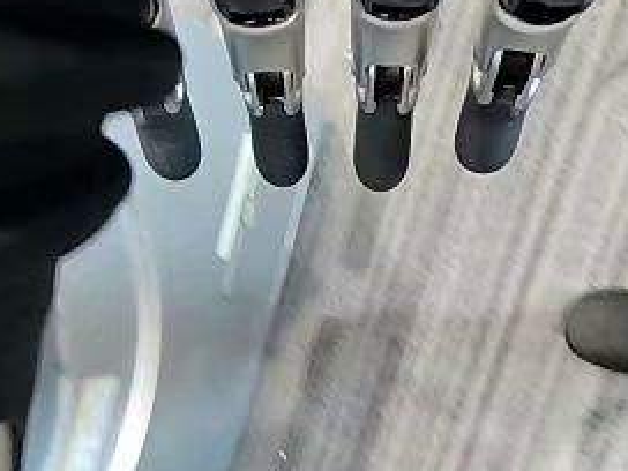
shallower of point (183, 123) and point (539, 227) - point (183, 123)
point (218, 467) camera distance - 60.0 centimetres
estimated depth of point (582, 125) - 57.2 centimetres
